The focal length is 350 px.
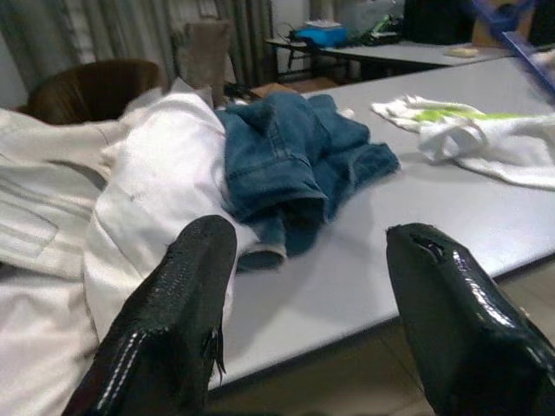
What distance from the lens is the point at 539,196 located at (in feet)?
1.19

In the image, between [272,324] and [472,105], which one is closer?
[272,324]

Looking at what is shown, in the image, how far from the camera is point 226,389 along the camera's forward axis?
0.22 metres

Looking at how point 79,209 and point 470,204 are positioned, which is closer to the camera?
point 79,209

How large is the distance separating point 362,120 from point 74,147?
0.45 metres

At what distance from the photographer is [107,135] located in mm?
366

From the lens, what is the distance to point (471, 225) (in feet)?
1.08

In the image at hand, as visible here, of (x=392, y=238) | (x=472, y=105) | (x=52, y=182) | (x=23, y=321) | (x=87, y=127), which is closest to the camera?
(x=392, y=238)

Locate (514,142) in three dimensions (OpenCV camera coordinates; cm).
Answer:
(26.7, -7.4, 39.7)

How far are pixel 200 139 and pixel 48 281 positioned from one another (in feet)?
0.52

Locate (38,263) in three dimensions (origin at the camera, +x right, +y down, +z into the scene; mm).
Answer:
(-166, 38, 243)

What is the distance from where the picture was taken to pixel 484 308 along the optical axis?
0.200 feet

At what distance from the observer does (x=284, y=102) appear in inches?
12.41

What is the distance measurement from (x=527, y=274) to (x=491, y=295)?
10.67 inches

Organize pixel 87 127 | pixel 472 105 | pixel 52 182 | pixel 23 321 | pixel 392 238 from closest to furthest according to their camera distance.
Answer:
1. pixel 392 238
2. pixel 23 321
3. pixel 52 182
4. pixel 87 127
5. pixel 472 105

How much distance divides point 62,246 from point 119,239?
0.06 metres

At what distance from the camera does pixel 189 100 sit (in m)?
0.35

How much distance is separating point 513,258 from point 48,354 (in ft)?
1.12

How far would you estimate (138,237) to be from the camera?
0.22 metres

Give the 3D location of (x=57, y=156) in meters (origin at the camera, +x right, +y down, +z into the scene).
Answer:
(-0.216, -0.050, 0.341)

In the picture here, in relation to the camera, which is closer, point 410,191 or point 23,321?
point 23,321

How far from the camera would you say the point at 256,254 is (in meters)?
0.30

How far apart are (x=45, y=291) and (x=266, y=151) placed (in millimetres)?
179
